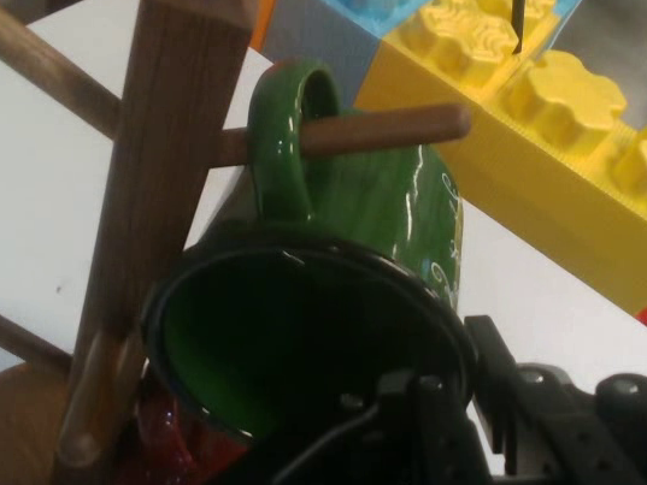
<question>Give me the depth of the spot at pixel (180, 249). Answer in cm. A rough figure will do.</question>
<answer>19 centimeters.</answer>
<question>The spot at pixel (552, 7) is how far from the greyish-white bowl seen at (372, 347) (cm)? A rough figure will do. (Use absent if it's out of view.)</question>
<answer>absent</answer>
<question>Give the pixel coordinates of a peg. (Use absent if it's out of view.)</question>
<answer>(386, 131)</answer>
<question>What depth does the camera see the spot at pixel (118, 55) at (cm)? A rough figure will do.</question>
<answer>59 centimeters.</answer>
